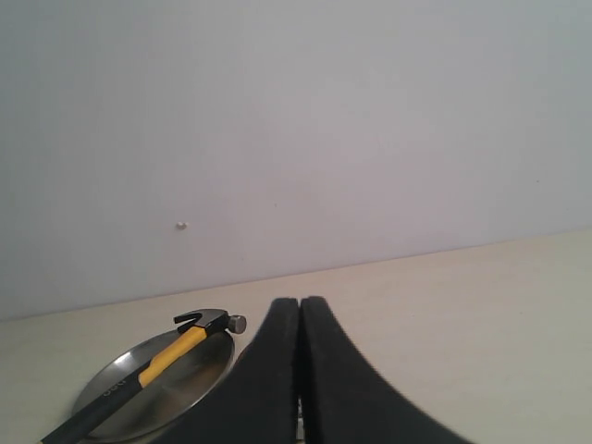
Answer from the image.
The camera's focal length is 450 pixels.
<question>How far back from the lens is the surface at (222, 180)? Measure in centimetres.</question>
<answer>72.3</answer>
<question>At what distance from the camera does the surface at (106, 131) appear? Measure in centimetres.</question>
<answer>72.7</answer>
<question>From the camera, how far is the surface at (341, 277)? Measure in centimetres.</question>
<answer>70.8</answer>
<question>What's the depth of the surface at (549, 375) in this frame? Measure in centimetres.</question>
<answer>40.8</answer>
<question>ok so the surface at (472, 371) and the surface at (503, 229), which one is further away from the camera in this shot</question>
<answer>surface at (503, 229)</answer>
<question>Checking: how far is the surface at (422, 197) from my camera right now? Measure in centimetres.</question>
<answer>66.9</answer>
